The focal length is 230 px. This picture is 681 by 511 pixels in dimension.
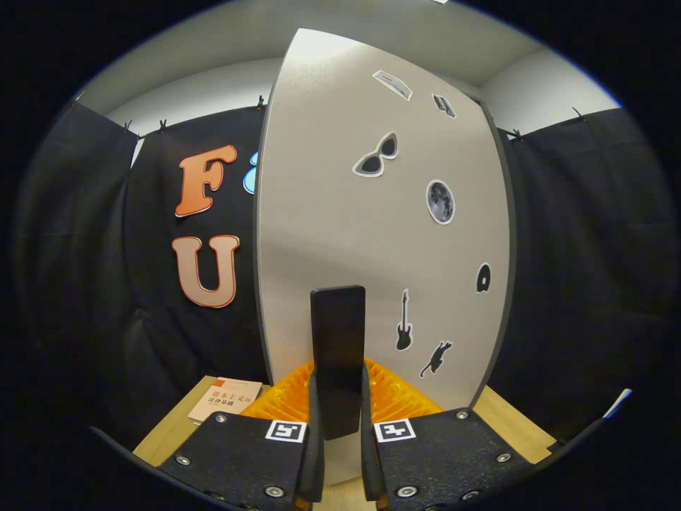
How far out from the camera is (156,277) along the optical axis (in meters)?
0.743

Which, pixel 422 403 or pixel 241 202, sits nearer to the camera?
pixel 422 403

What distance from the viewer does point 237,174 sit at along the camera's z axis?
2.363 ft

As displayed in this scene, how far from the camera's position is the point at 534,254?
2.633 feet

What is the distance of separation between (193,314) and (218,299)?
16.3 centimetres

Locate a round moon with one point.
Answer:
(440, 201)

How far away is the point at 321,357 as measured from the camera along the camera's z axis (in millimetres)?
125

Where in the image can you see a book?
[224, 399]

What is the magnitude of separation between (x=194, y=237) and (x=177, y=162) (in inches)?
16.90

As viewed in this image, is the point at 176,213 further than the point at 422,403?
Yes

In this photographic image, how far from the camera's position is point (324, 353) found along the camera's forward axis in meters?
0.126

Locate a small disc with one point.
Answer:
(483, 277)

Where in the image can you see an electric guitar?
(403, 326)

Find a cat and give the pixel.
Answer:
(436, 358)

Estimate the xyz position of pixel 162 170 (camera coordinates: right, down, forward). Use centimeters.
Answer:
(-79.9, -45.2, 75.2)

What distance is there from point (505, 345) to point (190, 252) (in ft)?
4.873

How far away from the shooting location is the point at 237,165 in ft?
2.365

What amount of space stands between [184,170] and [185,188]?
100 millimetres

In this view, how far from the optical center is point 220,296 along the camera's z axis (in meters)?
0.733

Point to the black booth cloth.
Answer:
(78,284)

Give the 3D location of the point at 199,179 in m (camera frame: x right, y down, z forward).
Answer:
(-0.539, -0.340, 0.733)

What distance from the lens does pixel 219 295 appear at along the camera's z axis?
28.86 inches

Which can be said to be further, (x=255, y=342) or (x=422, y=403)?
(x=255, y=342)
